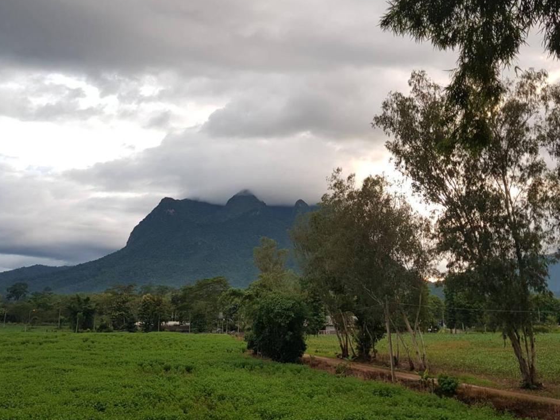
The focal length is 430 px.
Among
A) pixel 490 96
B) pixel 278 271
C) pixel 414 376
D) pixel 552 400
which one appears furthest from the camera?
pixel 278 271

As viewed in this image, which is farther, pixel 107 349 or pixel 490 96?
pixel 107 349

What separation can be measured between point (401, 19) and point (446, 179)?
16263 millimetres

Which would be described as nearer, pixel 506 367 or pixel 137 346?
pixel 506 367

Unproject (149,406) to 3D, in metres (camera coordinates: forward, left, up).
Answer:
(15.32, 4.67, -6.99)

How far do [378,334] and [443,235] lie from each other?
14623 mm

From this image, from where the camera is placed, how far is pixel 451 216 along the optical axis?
23.8m

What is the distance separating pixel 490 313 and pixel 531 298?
82.5 inches

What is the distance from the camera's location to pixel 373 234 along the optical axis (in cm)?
2563

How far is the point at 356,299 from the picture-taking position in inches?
1320

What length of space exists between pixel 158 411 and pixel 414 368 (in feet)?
71.3

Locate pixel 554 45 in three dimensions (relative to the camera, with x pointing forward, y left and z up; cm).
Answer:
(876, -538, 323)

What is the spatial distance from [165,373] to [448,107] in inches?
797

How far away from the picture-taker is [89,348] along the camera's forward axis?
35.5 metres

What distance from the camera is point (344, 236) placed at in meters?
25.8

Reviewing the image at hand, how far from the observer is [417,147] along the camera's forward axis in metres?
24.8

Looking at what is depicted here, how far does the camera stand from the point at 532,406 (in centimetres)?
1748

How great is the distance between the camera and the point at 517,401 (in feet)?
59.7

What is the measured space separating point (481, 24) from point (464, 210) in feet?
50.6

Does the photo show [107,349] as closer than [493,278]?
No

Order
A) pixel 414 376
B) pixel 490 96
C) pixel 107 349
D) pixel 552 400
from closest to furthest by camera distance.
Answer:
pixel 490 96 < pixel 552 400 < pixel 414 376 < pixel 107 349

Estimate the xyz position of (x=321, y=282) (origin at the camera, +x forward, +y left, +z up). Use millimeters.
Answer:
(34833, -3309, -5806)

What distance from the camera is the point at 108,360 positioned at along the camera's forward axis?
27848 mm
